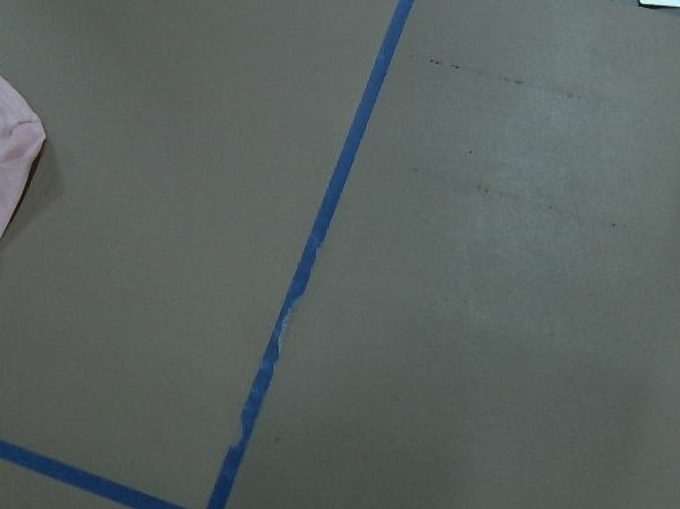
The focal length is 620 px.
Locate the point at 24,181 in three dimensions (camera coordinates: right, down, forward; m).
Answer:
(-0.210, -0.048, 0.426)

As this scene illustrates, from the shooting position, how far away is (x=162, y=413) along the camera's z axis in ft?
1.225

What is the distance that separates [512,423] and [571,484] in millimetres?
46

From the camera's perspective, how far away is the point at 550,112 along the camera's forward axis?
0.403 m

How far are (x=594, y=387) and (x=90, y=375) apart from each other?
0.303 meters

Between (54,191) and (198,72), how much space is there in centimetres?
12.6

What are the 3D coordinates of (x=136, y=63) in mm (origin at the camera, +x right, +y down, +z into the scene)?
(-142, -134, 446)

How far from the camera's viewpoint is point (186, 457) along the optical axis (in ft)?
1.195

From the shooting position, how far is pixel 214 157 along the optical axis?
41.9 centimetres

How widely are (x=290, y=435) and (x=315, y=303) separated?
0.080 meters

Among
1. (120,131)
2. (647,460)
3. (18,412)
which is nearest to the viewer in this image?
(647,460)

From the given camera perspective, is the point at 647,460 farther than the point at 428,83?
No

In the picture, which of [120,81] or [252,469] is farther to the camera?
[120,81]

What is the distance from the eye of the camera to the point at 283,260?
393 mm

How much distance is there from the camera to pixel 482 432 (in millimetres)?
350

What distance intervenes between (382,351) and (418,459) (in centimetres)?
6.6

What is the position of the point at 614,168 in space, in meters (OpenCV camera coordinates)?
(0.175, -0.055, 0.387)

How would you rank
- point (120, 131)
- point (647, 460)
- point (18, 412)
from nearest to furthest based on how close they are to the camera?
1. point (647, 460)
2. point (18, 412)
3. point (120, 131)

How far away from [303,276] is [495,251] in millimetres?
121

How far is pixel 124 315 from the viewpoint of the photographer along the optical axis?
0.394 metres

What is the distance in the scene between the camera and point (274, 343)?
37.8 centimetres

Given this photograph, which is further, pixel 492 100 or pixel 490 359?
pixel 492 100

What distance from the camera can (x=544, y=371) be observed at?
0.356 metres
